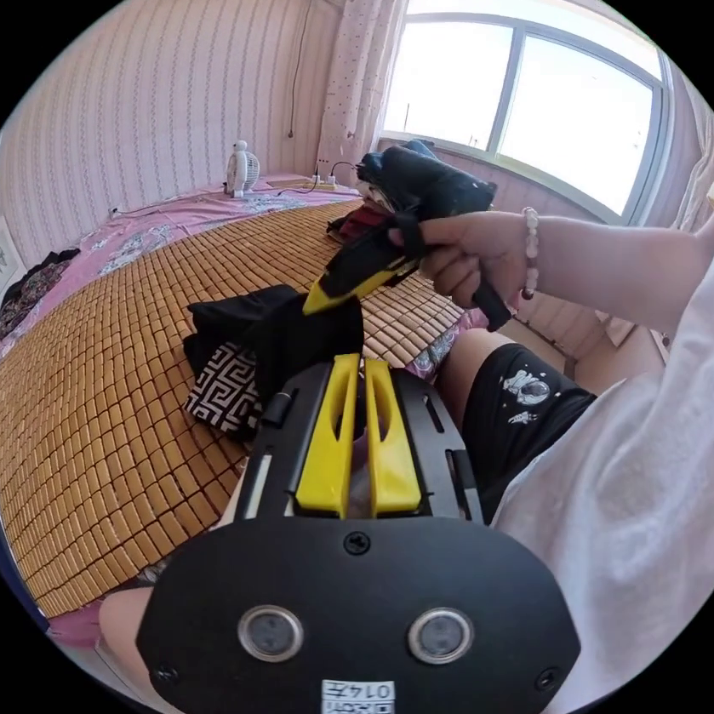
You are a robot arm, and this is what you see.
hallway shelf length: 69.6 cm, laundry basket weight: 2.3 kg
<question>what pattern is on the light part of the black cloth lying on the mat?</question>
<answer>black and white maze-like geometric pattern</answer>
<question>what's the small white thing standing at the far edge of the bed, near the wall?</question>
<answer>a small fan</answer>
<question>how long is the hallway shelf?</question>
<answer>The hallway shelf is 69.6 cm long.</answer>
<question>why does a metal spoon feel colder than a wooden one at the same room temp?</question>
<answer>Metal conducts heat away from your hand faster than wood does.</answer>
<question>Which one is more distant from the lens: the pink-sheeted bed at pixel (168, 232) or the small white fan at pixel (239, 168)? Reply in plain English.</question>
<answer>It would be the small white fan.</answer>
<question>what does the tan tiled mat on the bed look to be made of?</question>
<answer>It looks like bamboo or wood pieces.</answer>
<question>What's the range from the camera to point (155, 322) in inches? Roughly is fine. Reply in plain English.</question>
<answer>17 inches or so.</answer>
